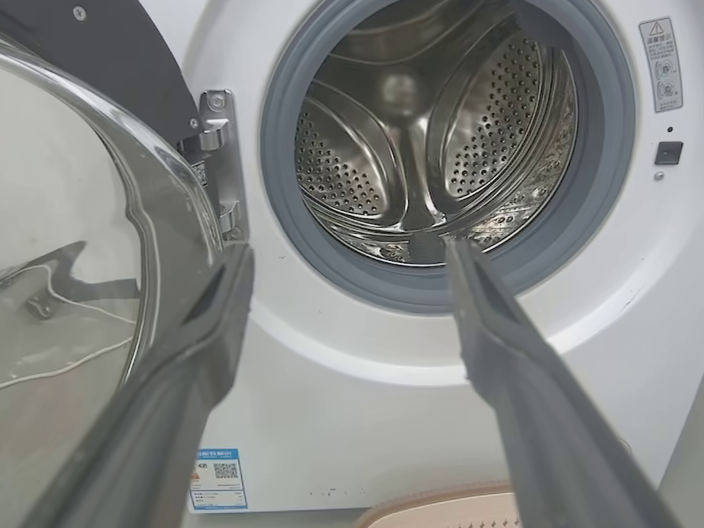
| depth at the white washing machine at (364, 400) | 55.9 cm |
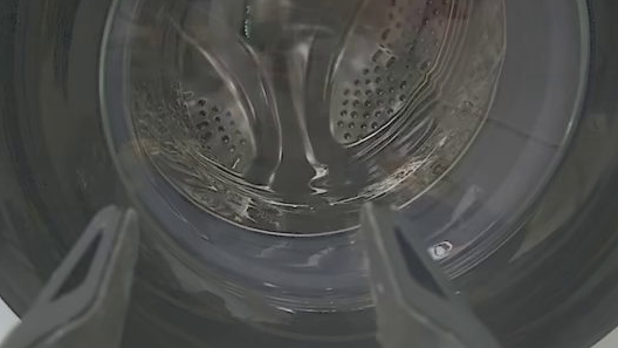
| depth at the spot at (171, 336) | 38.9 cm |
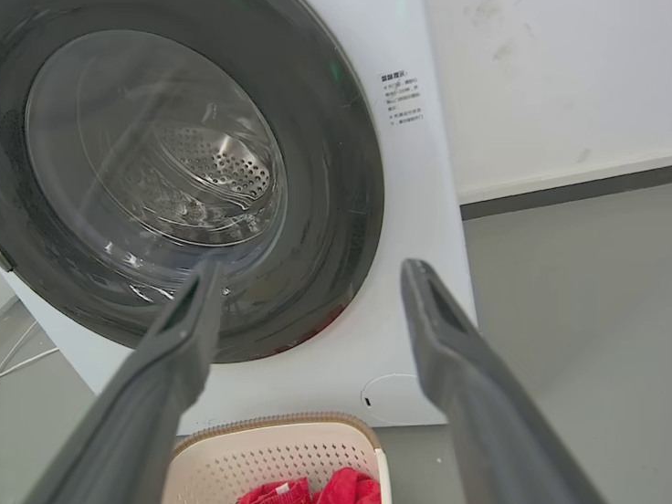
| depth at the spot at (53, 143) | 50.3 cm |
